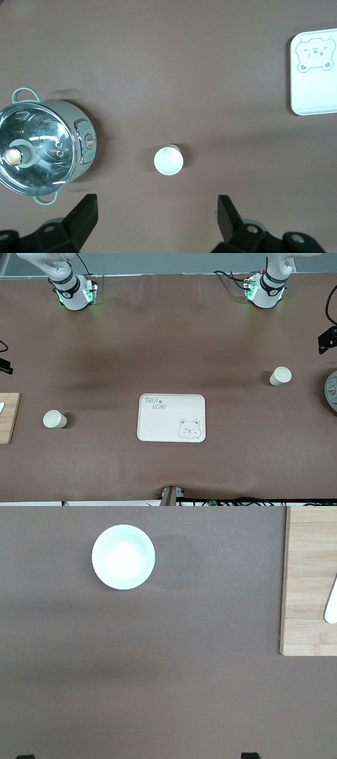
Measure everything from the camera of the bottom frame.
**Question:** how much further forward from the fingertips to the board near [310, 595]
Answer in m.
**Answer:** 0.331 meters

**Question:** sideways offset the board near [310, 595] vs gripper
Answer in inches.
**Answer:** right by 8.8 inches

